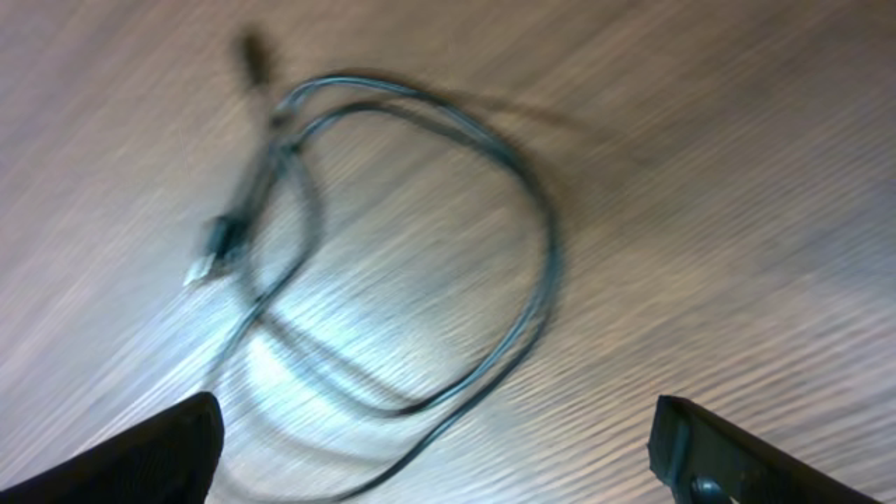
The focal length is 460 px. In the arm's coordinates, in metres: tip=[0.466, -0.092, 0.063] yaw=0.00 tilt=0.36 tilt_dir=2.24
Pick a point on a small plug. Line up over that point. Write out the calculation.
Small plug: at (226, 244)
Going straight down, the gripper lands at: (492, 314)
Offset right in the picture: about -0.117 m
Offset up in the picture: about 0.022 m
Picture right, in the arm's axes = (cos(yaw), sin(yaw)) = (cos(0.00), sin(0.00)) = (1.000, 0.000)
Picture up, in the arm's axes = (-sin(yaw), cos(yaw)) = (0.000, 1.000)
Move = offset right * picture right + offset up * picture up = -0.117 * (1.000, 0.000) + 0.022 * (0.000, 1.000) = (-0.117, 0.022) m
Goal = tip + move = (0.466, -0.092) + (-0.117, 0.022) = (0.349, -0.070) m
Length of the move = sqrt((-0.117)^2 + 0.022^2) = 0.119 m
Lined up before the move (within 0.02 m)? 0.119 >= 0.02, so no
